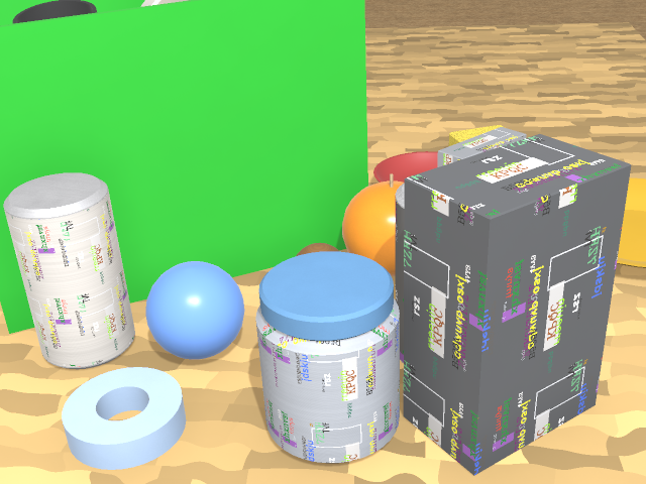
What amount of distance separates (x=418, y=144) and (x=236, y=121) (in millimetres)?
346

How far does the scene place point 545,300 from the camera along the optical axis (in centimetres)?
40.3

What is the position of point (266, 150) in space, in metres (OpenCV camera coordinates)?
(-0.043, -0.070, 0.596)

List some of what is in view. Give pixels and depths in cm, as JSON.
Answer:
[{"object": "can", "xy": [72, 268], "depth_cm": 48.9}, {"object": "box", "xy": [508, 293], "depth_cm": 38.2}, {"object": "jar", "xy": [329, 356], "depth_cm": 39.8}]

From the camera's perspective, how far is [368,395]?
417mm

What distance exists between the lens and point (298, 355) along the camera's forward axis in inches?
15.80

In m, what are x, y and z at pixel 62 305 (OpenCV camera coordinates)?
(-0.170, 0.041, 0.499)

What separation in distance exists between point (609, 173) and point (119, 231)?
0.347m

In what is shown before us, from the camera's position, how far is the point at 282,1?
55.2cm

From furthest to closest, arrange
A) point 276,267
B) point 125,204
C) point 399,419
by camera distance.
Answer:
1. point 125,204
2. point 399,419
3. point 276,267

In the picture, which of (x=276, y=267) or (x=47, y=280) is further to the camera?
(x=47, y=280)

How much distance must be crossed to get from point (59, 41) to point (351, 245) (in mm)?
255

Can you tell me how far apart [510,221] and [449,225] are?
30 mm

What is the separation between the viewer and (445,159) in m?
0.663

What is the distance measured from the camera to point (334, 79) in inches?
23.39

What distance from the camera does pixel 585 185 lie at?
0.385 meters

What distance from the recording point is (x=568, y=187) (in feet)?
1.243

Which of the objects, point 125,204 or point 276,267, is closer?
point 276,267
